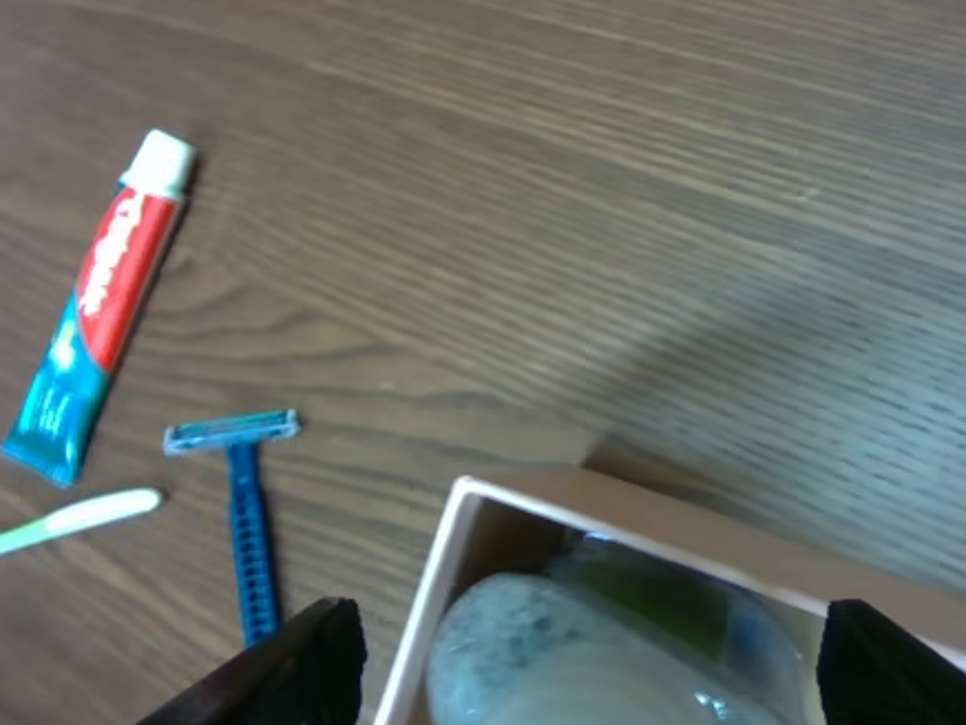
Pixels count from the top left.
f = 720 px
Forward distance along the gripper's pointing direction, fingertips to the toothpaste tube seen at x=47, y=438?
17.7 centimeters.
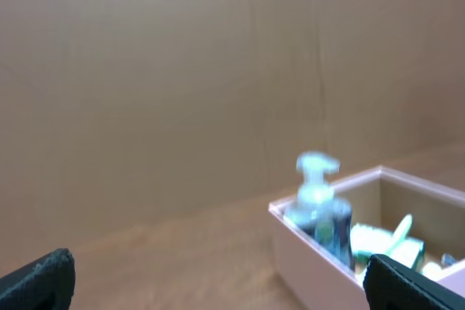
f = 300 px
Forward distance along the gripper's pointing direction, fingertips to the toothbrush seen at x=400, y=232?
23.2 centimeters.
